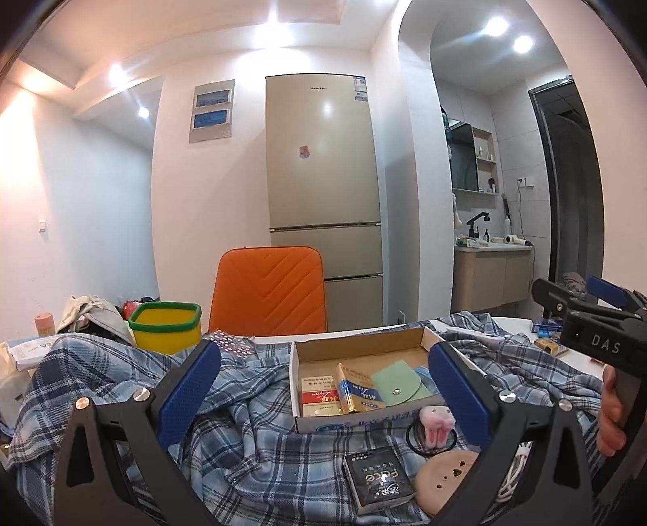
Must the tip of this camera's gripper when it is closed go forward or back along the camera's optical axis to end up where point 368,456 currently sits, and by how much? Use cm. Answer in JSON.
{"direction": "forward", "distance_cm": 4.8}

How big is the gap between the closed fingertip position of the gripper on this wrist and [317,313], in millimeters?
533

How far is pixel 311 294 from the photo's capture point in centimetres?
67.0

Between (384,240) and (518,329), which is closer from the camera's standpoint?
(518,329)

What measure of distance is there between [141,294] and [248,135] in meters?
2.587

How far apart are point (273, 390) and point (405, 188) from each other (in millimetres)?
1339

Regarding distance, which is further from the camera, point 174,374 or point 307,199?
point 307,199

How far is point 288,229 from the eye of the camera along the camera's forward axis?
108.9 cm

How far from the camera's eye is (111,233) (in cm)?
214.7

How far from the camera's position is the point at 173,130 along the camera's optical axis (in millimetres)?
1355

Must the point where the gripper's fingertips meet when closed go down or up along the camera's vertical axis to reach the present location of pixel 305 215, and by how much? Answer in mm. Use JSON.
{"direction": "up", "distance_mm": 280}

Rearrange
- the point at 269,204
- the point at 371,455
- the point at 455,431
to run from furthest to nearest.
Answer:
the point at 269,204 > the point at 455,431 > the point at 371,455

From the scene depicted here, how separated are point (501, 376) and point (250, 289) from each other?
65.9cm

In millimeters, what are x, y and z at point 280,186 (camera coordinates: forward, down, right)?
(1053, -372, -185)

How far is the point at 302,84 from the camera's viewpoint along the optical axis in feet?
3.199

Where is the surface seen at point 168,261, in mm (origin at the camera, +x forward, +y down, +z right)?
(1510, -63, -1085)

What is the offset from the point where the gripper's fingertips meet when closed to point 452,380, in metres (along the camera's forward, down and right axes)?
(-0.050, 0.008, 0.051)

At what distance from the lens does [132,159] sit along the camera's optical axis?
2.378 m

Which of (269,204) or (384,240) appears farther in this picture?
(384,240)

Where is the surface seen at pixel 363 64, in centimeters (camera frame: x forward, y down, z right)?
(144.2, -161.4, 32.8)

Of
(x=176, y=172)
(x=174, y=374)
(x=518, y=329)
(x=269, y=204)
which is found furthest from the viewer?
(x=176, y=172)

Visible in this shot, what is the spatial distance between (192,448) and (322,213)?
1026 mm

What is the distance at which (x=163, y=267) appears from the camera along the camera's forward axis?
4.955ft

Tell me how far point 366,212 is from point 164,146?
1501mm

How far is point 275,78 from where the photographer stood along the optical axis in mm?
951

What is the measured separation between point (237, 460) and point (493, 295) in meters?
1.714

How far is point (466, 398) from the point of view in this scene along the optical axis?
6.8 cm
